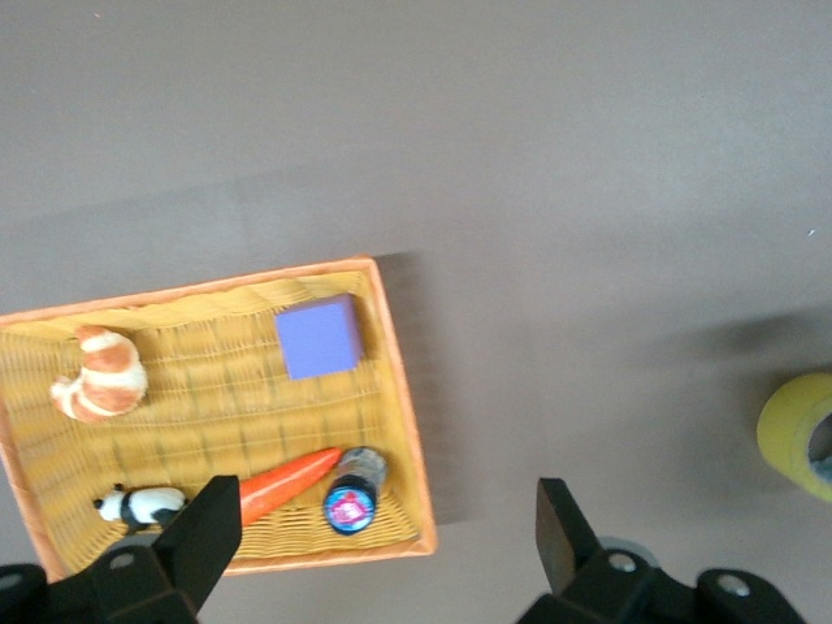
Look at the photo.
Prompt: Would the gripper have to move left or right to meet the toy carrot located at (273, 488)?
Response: left

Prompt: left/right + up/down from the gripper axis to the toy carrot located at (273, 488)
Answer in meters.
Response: 0.137 to the left / 0.138 down

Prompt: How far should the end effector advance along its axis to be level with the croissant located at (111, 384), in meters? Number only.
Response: 0.309

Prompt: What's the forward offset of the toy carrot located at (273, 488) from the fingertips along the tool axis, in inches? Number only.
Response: 12.9

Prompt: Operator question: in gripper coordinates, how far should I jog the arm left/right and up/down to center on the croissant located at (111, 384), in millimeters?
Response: 284 to the left / 28 down

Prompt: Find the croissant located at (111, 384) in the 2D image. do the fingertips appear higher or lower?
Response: lower

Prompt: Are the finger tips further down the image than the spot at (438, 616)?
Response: no

